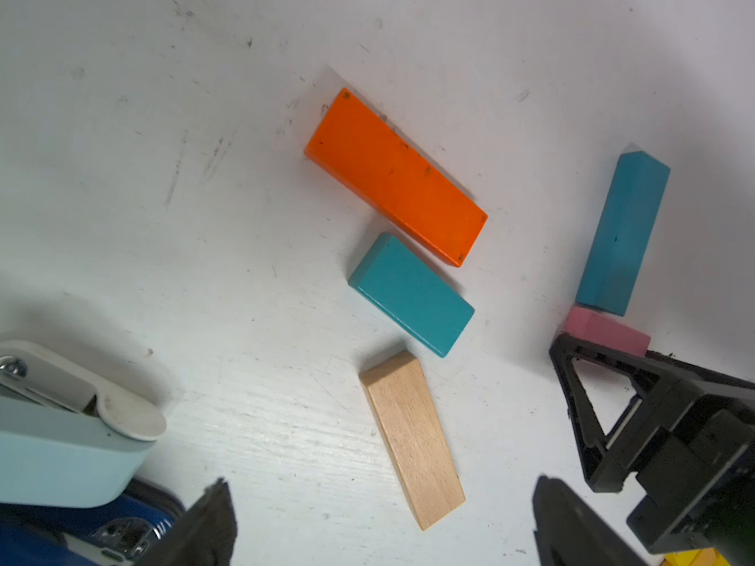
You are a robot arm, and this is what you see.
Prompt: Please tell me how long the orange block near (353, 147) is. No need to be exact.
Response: 9 cm

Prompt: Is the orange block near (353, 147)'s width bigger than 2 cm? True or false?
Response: true

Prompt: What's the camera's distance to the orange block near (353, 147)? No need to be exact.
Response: 16 cm

